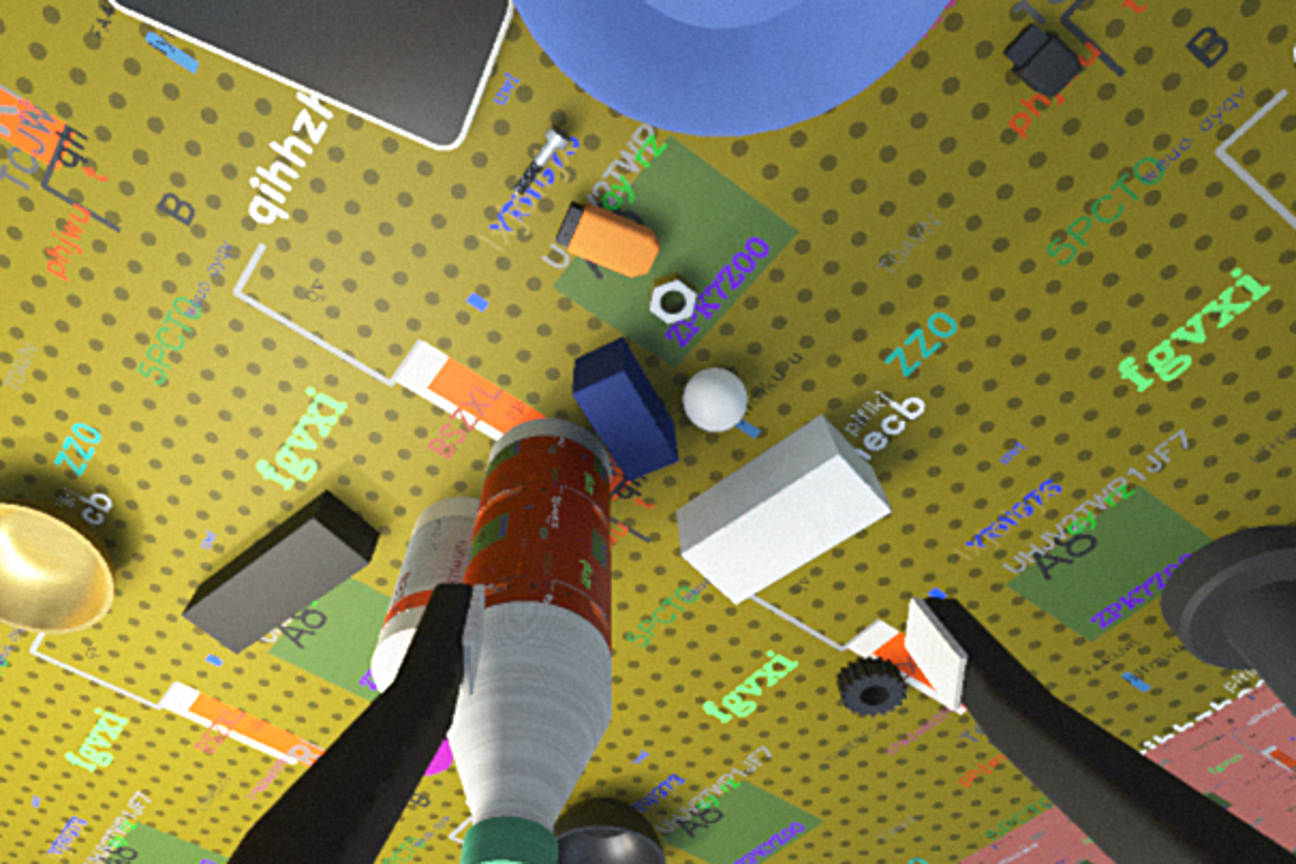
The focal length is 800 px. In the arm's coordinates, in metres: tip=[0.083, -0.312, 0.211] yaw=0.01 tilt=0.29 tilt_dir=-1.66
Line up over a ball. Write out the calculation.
Ball: pixel (715, 398)
Spot straight below the gripper: (647, 234)
Gap right in the image ≈ 0.035 m
Gap up in the image ≈ -0.072 m
Image right, in the arm's axes = (cos(yaw), sin(yaw)) = (cos(0.01), sin(0.01)) = (1.000, 0.010)
Image up, in the arm's axes = (-sin(yaw), cos(yaw)) = (-0.010, 1.000)
Move = gap right × image right + gap up × image up = 0.035 × (1.000, 0.010) + (-0.072) × (-0.010, 1.000) = (0.036, -0.072) m
Target = tip + move = (0.083, -0.312) + (0.036, -0.072) = (0.119, -0.384) m
Distance to move = √(0.036² + (-0.072)²) = 0.080 m
Already lined up (within 0.02 m)? 0.080 ≥ 0.02, so no
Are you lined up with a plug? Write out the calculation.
Plug: pixel (608, 240)
Spot straight below the gripper: (647, 234)
Gap right in the image ≈ -0.017 m
Gap up in the image ≈ -0.003 m
Image right, in the arm's axes = (cos(yaw), sin(yaw)) = (cos(0.01), sin(0.01)) = (1.000, 0.010)
Image up, in the arm's axes = (-sin(yaw), cos(yaw)) = (-0.010, 1.000)
Move = gap right × image right + gap up × image up = -0.017 × (1.000, 0.010) + (-0.003) × (-0.010, 1.000) = (-0.017, -0.003) m
Target = tip + move = (0.083, -0.312) + (-0.017, -0.003) = (0.066, -0.315) m
Distance to move = √((-0.017)² + (-0.003)²) = 0.017 m
Lined up (within 0.02 m)? 0.017 < 0.02, so yes
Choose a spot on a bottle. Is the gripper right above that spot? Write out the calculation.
Bottle: pixel (535, 653)
Spot straight below the gripper: (647, 234)
Gap right in the image ≈ -0.037 m
Gap up in the image ≈ -0.107 m
Image right, in the arm's axes = (cos(yaw), sin(yaw)) = (cos(0.01), sin(0.01)) = (1.000, 0.010)
Image up, in the arm's axes = (-sin(yaw), cos(yaw)) = (-0.010, 1.000)
Move = gap right × image right + gap up × image up = -0.037 × (1.000, 0.010) + (-0.107) × (-0.010, 1.000) = (-0.036, -0.107) m
Target = tip + move = (0.083, -0.312) + (-0.036, -0.107) = (0.047, -0.419) m
Distance to move = √((-0.036)² + (-0.107)²) = 0.113 m
Lined up (within 0.02 m)? 0.113 ≥ 0.02, so no
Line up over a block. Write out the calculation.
Block: pixel (625, 409)
Spot straight below the gripper: (647, 234)
Gap right in the image ≈ -0.006 m
Gap up in the image ≈ -0.077 m
Image right, in the arm's axes = (cos(yaw), sin(yaw)) = (cos(0.01), sin(0.01)) = (1.000, 0.010)
Image up, in the arm's axes = (-sin(yaw), cos(yaw)) = (-0.010, 1.000)
Move = gap right × image right + gap up × image up = -0.006 × (1.000, 0.010) + (-0.077) × (-0.010, 1.000) = (-0.005, -0.077) m
Target = tip + move = (0.083, -0.312) + (-0.005, -0.077) = (0.078, -0.389) m
Distance to move = √((-0.005)² + (-0.077)²) = 0.077 m
Already lined up (within 0.02 m)? 0.077 ≥ 0.02, so no
